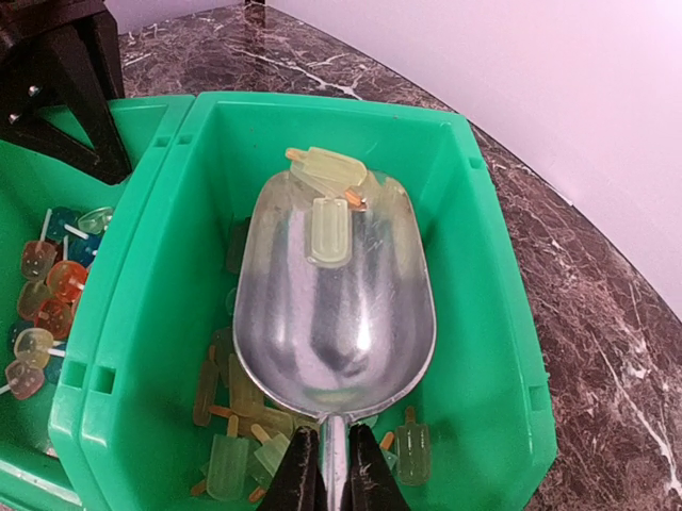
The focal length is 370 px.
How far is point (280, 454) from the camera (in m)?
0.13
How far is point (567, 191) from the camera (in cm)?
32.9
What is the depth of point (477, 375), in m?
0.11
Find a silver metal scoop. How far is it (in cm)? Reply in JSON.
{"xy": [335, 314], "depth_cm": 11.3}
